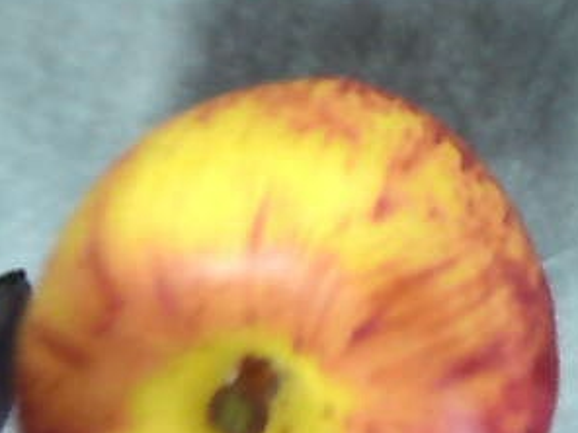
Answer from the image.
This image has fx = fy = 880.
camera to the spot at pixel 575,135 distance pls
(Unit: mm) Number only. 156
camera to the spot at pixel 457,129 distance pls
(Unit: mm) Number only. 158
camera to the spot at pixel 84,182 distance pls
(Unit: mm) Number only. 168
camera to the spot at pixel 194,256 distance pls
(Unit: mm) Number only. 104
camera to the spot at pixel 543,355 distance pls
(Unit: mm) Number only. 107
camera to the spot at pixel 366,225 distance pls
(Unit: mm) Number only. 100
